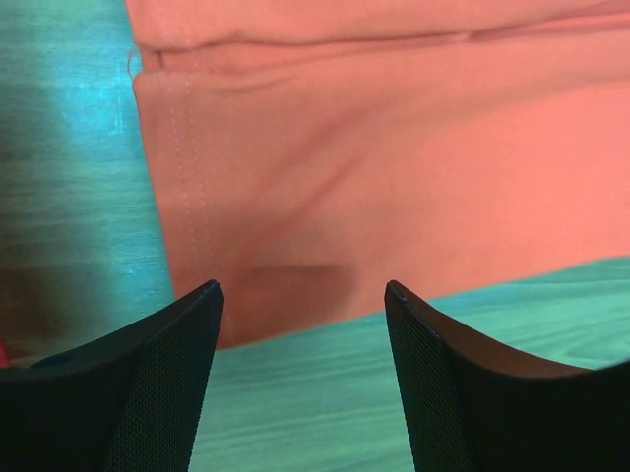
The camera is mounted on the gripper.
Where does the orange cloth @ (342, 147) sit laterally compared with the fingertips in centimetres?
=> 1.7 centimetres to the right
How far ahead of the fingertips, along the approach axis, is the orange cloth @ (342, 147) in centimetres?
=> 5.0 centimetres
